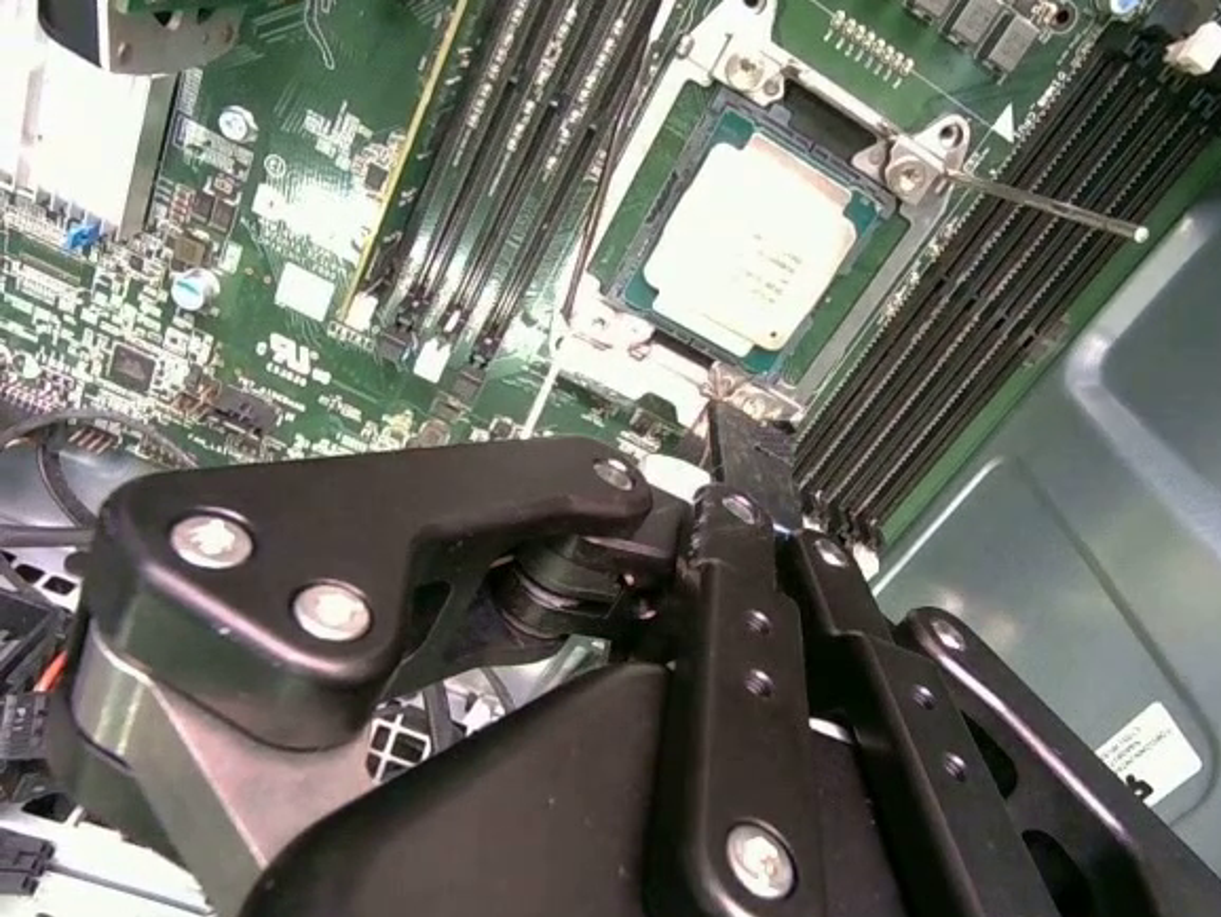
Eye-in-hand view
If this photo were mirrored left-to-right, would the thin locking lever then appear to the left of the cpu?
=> yes
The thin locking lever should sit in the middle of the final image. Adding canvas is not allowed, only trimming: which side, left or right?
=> left
